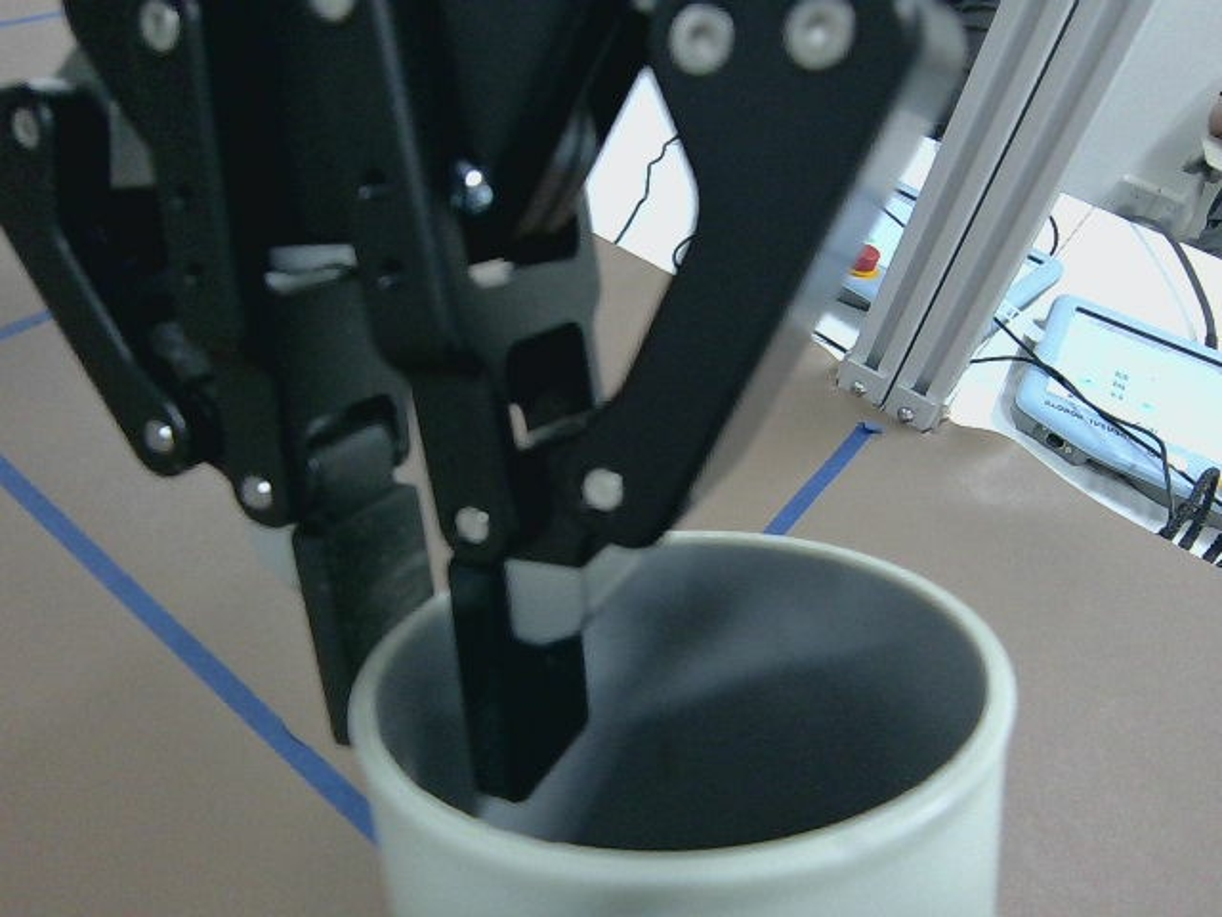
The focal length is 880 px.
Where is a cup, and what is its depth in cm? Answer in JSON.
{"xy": [791, 746], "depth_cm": 15.7}
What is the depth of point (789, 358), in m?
0.093
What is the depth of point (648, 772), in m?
0.163
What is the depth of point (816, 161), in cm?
7.5
